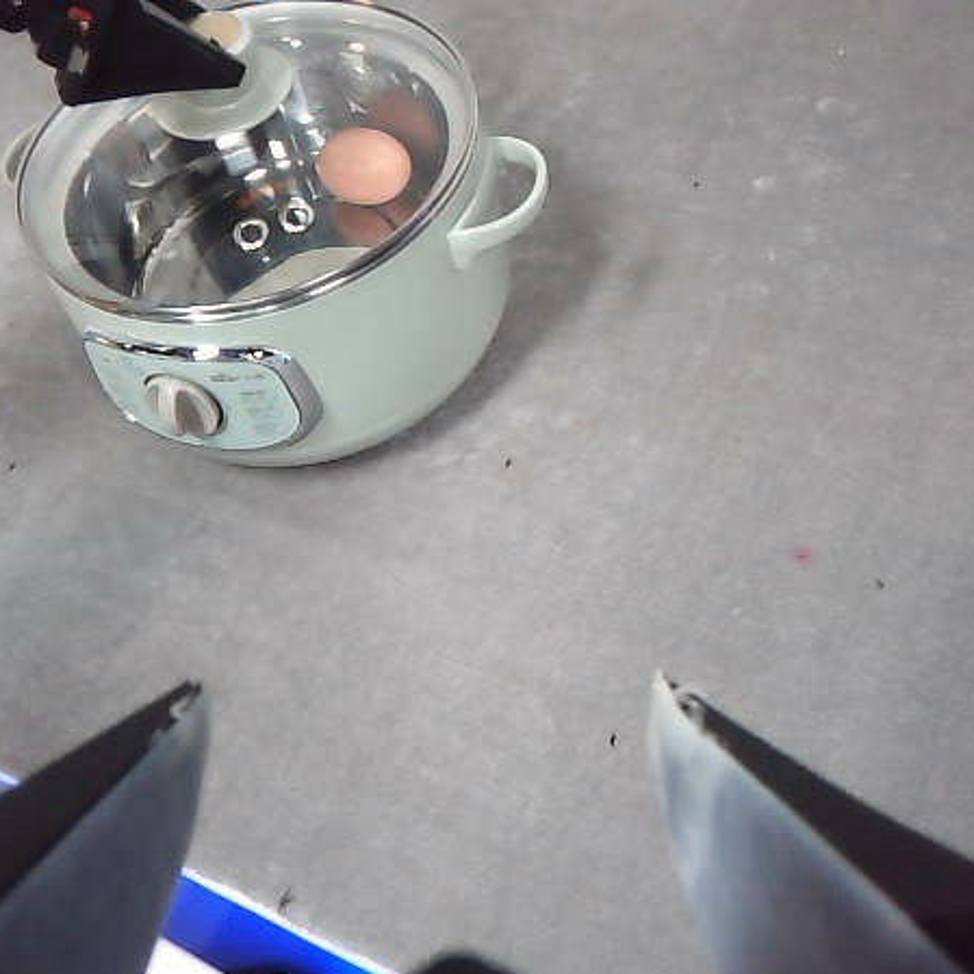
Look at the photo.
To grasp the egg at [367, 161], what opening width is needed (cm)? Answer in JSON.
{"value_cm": 4.1}

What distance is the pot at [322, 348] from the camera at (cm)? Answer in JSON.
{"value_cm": 45.6}

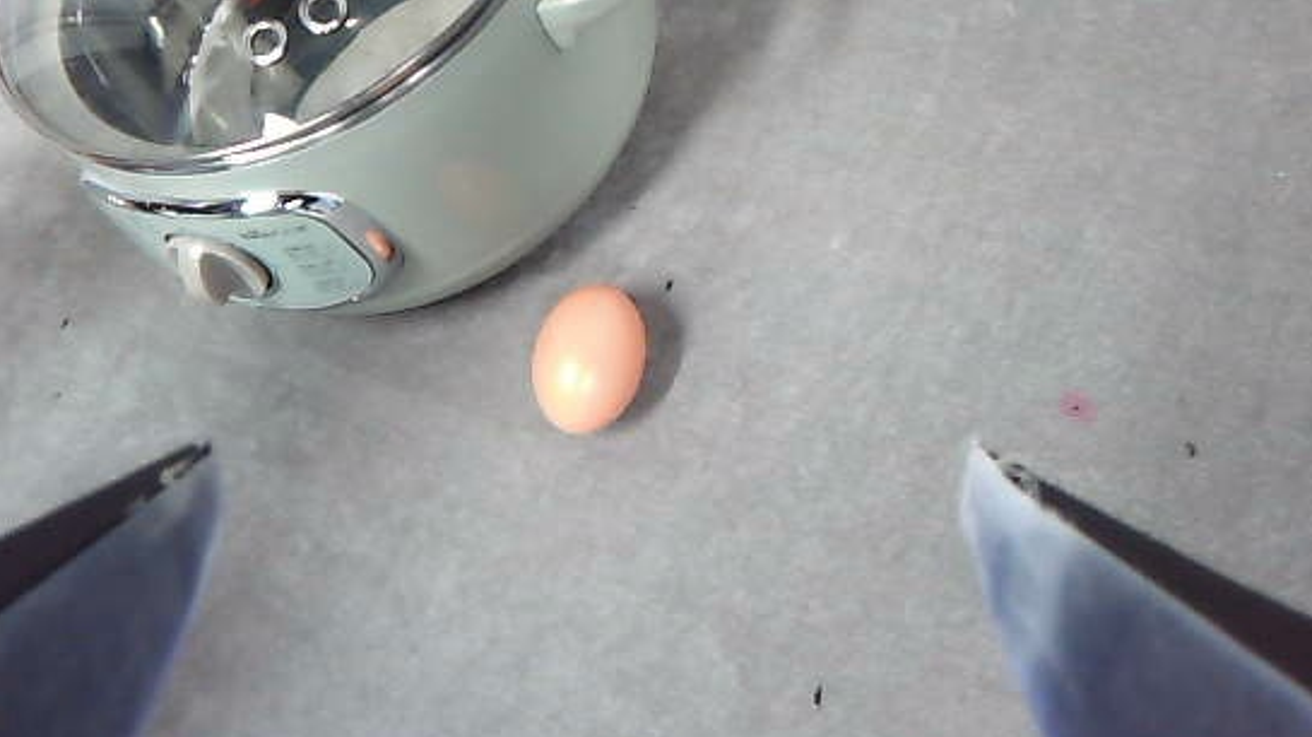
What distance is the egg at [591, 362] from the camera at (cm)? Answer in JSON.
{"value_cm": 39.8}

